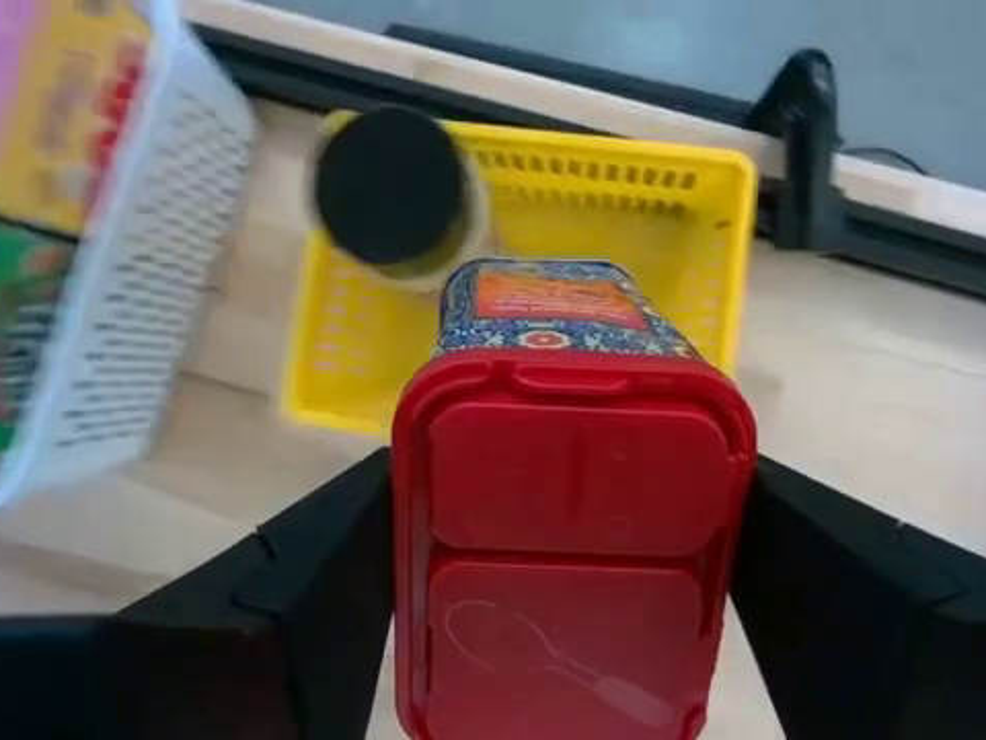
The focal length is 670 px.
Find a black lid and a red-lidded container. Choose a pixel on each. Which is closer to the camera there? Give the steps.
Black lid: at (391, 177), depth ~ 17.7 cm
Red-lidded container: at (574, 430), depth ~ 8.1 cm
Depths: 8.1 < 17.7
Closer to the camera: red-lidded container
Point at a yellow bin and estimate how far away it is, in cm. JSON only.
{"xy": [637, 204], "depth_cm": 26.9}
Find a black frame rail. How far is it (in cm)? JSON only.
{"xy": [974, 266], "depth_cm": 25.3}
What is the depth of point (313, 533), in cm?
7.5
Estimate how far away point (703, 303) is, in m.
0.246
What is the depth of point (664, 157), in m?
0.228
